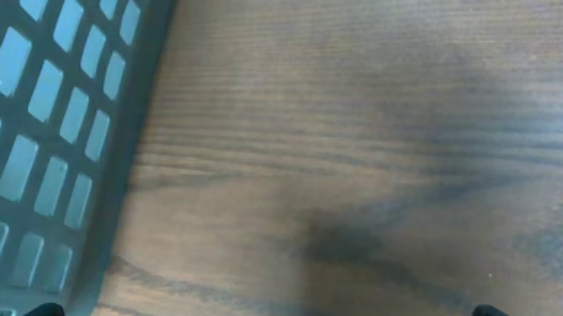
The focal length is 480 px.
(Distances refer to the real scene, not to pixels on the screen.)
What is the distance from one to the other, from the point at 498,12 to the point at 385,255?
14.7 cm

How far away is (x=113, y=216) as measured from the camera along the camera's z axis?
0.866 feet

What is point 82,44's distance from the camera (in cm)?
21.3

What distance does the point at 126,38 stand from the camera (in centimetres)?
25.4

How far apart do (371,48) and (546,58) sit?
8.8 centimetres

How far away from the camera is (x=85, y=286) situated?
243 mm

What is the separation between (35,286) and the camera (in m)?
0.193

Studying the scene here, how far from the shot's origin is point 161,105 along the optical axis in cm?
29.3

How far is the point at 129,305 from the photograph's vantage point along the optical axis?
0.811 feet

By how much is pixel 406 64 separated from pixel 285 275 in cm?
13.1

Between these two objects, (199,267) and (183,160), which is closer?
(199,267)

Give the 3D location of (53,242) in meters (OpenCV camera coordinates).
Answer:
(-0.100, 0.037, 0.202)

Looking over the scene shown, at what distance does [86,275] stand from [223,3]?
19.0 cm

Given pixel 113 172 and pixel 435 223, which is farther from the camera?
pixel 113 172

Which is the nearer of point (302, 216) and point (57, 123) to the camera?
point (57, 123)

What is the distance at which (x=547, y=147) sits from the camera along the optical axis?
227mm

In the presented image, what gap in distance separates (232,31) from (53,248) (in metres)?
0.170

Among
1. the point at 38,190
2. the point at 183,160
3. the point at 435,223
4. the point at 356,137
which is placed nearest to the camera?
the point at 38,190

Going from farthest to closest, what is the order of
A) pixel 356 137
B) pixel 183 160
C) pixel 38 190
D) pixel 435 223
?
pixel 183 160
pixel 356 137
pixel 435 223
pixel 38 190

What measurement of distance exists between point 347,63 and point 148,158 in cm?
12.9

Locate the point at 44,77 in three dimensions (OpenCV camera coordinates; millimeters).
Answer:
(-98, -33, 191)

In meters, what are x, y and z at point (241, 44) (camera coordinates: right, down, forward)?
(-0.025, -0.071, 0.296)

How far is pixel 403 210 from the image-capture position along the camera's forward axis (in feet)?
0.763
